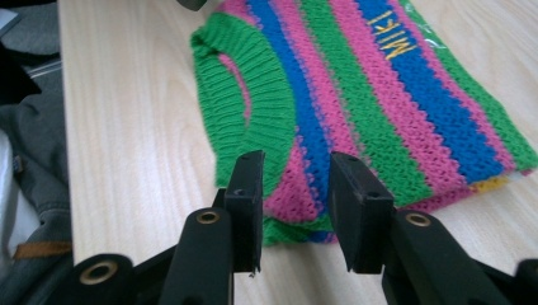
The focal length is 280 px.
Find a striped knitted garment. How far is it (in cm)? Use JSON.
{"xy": [329, 75], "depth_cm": 14.4}
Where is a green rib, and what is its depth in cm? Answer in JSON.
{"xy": [525, 158], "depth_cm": 10.7}
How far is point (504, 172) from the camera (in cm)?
10.7
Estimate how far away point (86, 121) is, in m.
0.168
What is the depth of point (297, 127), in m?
0.133
